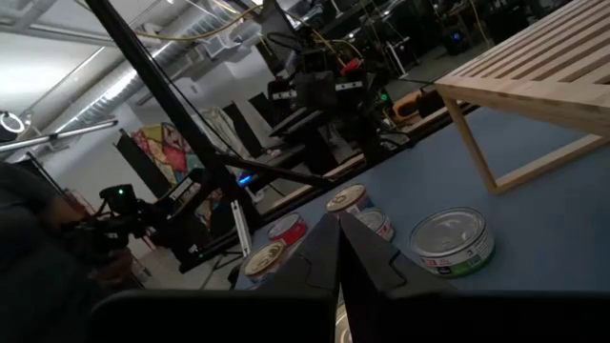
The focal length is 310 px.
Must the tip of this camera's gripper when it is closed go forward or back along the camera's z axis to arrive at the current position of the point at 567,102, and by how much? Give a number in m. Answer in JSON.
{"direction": "forward", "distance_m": 0.042}

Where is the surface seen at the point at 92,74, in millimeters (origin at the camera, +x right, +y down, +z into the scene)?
(-2728, -1259, 3883)

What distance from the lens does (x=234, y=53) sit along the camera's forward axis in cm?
395.6

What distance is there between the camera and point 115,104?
406.1 centimetres

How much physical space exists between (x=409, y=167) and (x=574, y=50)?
1.390 ft

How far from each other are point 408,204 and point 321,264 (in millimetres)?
458

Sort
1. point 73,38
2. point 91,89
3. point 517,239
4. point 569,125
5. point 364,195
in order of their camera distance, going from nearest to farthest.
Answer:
point 569,125, point 517,239, point 364,195, point 73,38, point 91,89

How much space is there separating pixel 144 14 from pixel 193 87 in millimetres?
925

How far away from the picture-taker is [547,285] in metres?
0.26

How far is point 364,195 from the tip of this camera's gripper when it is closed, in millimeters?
442

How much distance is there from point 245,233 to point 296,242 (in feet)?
0.60

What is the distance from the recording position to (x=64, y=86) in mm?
3761

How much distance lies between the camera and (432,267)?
0.33 metres

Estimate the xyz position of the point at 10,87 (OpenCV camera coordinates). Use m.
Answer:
(-3.150, -0.921, 3.252)

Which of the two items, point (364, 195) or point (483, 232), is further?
point (364, 195)

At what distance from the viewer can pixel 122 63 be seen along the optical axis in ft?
13.09

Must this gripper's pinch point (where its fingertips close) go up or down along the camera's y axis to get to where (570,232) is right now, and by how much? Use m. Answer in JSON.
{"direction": "down", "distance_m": 0.037}

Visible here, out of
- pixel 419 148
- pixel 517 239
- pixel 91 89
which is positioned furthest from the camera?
pixel 91 89

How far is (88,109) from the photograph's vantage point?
13.088 ft

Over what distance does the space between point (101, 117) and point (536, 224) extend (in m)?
4.86

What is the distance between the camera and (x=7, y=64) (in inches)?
118.53

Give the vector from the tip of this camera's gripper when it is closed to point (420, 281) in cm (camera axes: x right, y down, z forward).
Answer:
(1.2, 0.3, -4.9)

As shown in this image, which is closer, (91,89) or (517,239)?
(517,239)

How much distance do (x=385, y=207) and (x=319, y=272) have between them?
48.5cm

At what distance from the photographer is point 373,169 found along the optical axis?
71.8 centimetres

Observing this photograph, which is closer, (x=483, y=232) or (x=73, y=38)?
(x=483, y=232)

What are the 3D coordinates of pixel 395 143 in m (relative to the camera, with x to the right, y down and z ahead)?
(0.205, -0.071, 0.724)
